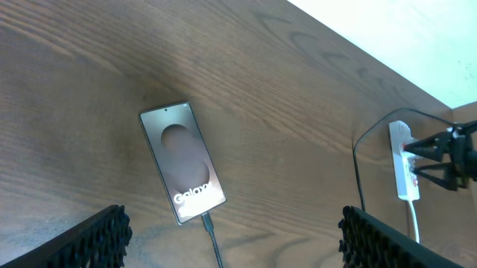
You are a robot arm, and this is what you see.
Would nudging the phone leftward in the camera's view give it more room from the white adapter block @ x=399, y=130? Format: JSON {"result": "yes"}
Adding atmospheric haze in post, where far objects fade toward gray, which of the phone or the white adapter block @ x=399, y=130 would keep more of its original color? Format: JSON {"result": "the phone"}
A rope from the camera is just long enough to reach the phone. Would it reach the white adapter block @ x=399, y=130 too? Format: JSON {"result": "no"}
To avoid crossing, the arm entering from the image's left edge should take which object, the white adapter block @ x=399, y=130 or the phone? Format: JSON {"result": "the phone"}
